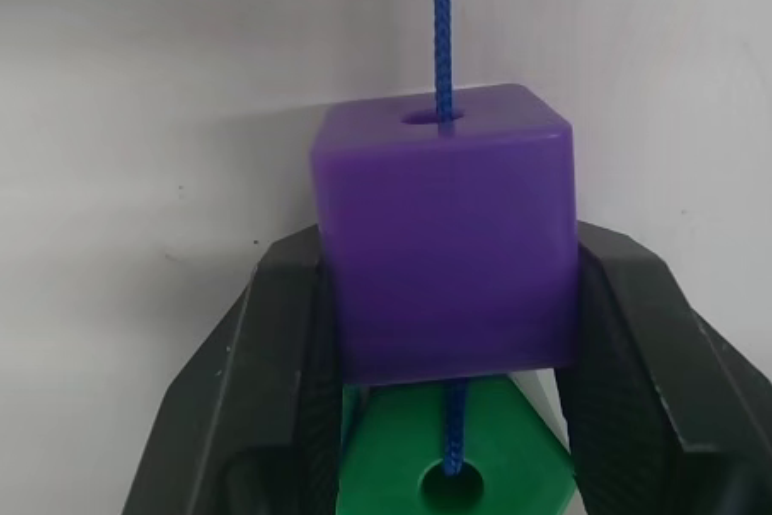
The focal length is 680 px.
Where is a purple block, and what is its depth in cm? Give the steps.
Pixel: (445, 220)
Edge pixels: (325, 248), (575, 220)
Size in pixels = sqrt((575 - 325)**2 + (248 - 220)**2) = 252 px
Real size ~ 2.8 cm
Depth = focal length * real size / size in pixels = 680 * 2.8 / 252 = 7.6 cm
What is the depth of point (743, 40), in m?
0.091
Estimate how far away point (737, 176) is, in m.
0.097
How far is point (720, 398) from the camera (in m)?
0.061
